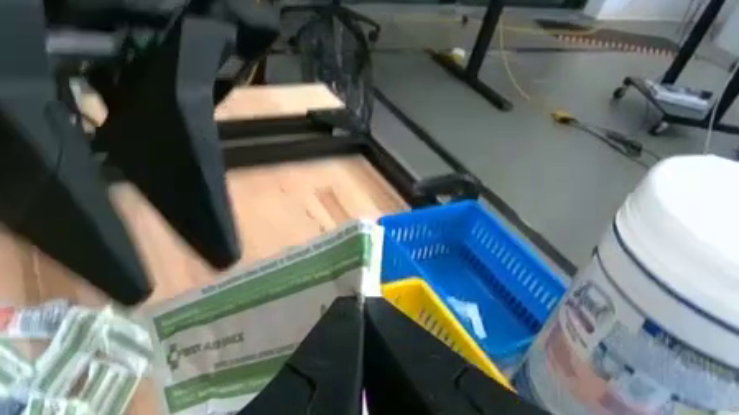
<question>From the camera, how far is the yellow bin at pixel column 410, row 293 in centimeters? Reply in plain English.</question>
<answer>The distance between the camera and the yellow bin at pixel column 410, row 293 comes out to 40cm.</answer>
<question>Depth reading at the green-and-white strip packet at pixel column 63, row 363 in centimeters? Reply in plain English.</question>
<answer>The distance between the camera and the green-and-white strip packet at pixel column 63, row 363 comes out to 35cm.</answer>
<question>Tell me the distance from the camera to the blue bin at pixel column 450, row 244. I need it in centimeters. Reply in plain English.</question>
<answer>The estimated depth of the blue bin at pixel column 450, row 244 from the camera is 51cm.</answer>
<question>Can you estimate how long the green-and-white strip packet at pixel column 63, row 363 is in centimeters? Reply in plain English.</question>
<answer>Physically, the green-and-white strip packet at pixel column 63, row 363 is about 7cm in length.</answer>
